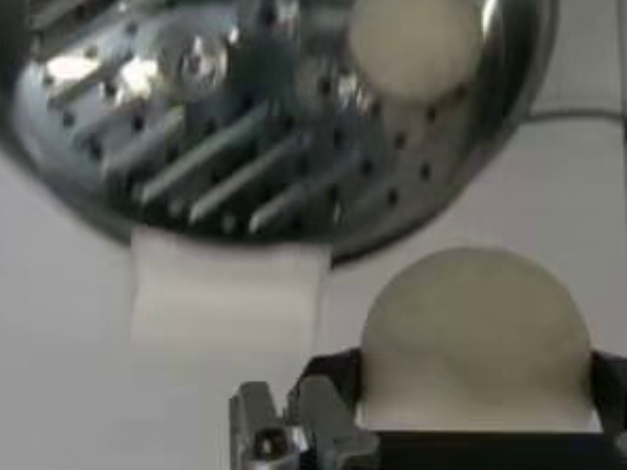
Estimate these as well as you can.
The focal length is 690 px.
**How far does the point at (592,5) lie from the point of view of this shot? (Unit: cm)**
57.6

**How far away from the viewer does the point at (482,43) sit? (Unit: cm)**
37.0

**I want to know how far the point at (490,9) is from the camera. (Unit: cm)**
36.4

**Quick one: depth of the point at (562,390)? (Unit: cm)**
20.6

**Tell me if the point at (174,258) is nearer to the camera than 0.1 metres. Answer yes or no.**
No.

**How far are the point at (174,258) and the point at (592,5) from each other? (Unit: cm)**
45.6

